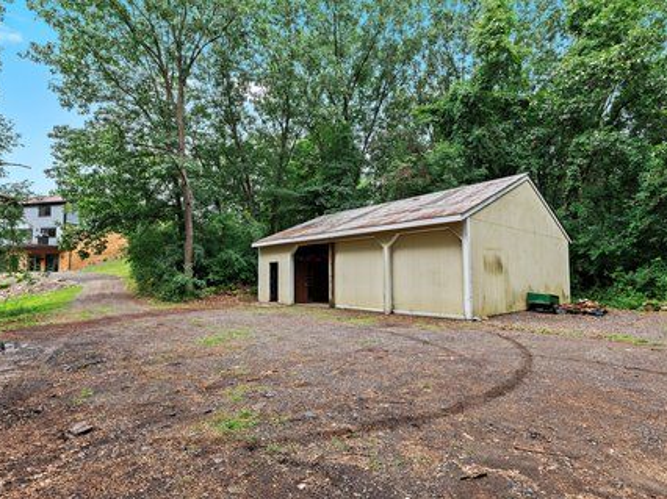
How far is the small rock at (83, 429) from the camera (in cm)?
269.5
